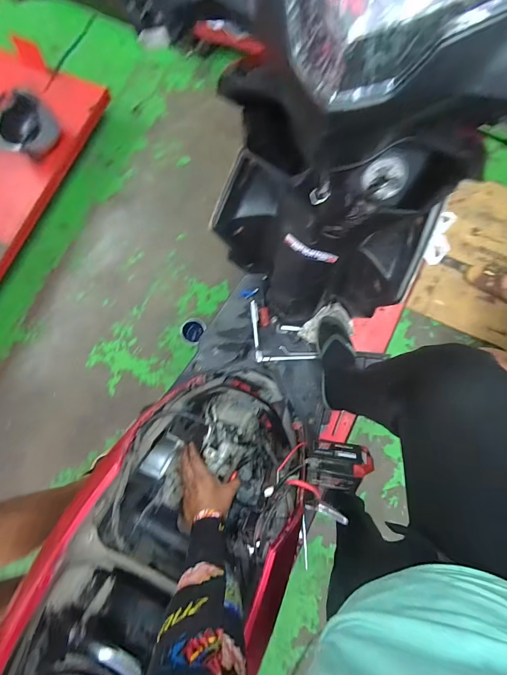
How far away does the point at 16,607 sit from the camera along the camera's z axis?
1.462 feet

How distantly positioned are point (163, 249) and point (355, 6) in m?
1.428

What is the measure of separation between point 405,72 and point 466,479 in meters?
0.422

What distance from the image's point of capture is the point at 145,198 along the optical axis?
59.46 inches

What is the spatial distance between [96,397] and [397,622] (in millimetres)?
1360

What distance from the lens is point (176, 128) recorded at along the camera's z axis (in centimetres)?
160.3

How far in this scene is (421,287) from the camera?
135.7 cm

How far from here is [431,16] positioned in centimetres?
20.3

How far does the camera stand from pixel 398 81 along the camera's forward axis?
229mm

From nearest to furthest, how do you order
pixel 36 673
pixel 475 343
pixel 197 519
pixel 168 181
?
pixel 36 673 → pixel 197 519 → pixel 475 343 → pixel 168 181

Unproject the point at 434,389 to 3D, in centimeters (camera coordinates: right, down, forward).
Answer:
(23.7, 6.9, 40.5)

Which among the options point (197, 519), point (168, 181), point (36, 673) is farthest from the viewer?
point (168, 181)

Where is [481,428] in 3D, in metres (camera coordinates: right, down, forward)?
(0.273, 0.109, 0.370)

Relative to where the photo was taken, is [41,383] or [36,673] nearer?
[36,673]

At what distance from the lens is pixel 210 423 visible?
70.3 centimetres

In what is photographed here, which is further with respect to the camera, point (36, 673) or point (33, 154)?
point (33, 154)

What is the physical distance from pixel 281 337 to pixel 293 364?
88mm

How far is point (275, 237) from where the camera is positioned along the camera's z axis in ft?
2.324

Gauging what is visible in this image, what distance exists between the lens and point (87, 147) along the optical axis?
1.537 m

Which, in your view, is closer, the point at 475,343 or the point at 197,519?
the point at 197,519

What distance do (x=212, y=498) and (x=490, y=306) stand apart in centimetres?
133.1

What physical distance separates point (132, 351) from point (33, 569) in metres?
0.985

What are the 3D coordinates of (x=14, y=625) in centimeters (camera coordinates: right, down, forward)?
(-32.5, 39.1, 42.0)
